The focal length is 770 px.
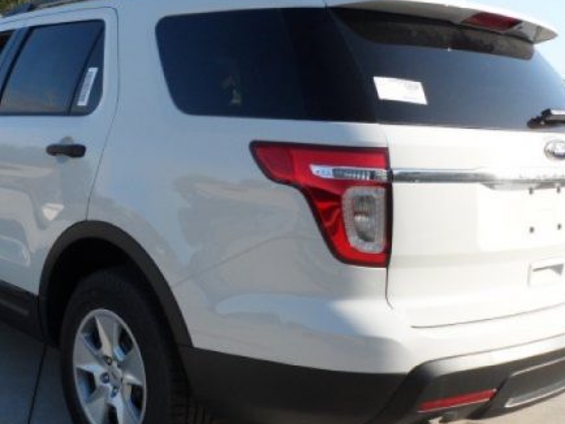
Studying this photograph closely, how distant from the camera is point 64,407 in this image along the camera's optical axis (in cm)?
372

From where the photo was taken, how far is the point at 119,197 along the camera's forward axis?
2.88 meters

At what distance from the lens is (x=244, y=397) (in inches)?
101

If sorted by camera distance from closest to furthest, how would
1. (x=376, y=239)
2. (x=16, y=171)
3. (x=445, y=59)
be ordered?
1. (x=376, y=239)
2. (x=445, y=59)
3. (x=16, y=171)

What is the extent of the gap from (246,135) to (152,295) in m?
0.74

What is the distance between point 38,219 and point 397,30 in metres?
1.74

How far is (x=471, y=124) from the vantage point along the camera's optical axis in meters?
2.65

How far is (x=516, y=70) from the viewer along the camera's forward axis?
120 inches

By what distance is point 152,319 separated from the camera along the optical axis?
9.06 feet

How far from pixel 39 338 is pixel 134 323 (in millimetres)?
928

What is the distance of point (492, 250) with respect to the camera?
2625 millimetres

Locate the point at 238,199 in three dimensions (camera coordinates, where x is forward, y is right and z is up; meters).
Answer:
(2.49, -0.14, 0.04)

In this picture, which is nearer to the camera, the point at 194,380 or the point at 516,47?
the point at 194,380

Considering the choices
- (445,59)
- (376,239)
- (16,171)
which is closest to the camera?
(376,239)

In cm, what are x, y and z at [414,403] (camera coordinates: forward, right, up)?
(242, 41, -60)

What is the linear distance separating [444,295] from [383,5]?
0.99 meters

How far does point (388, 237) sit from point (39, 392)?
2374 mm

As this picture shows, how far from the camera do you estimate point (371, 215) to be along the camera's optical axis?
235cm

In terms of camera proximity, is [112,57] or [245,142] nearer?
[245,142]

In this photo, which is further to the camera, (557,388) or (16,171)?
(16,171)

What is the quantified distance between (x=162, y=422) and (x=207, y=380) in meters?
0.29

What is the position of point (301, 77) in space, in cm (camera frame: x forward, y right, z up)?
(252, 6, 44)

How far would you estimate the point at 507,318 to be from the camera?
267 cm
